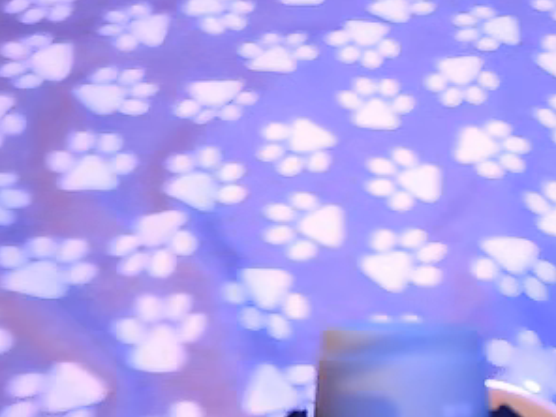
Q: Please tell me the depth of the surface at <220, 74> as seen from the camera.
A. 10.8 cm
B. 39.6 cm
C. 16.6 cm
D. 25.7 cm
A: B
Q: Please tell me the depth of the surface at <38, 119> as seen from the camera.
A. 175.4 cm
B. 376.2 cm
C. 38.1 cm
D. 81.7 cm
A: C
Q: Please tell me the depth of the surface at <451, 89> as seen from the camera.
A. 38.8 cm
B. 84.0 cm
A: A
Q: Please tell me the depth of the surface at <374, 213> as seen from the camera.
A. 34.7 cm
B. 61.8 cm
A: A
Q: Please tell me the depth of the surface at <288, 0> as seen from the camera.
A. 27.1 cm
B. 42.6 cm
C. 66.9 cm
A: B
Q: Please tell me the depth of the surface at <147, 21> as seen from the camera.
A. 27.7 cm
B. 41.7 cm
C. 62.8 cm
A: B
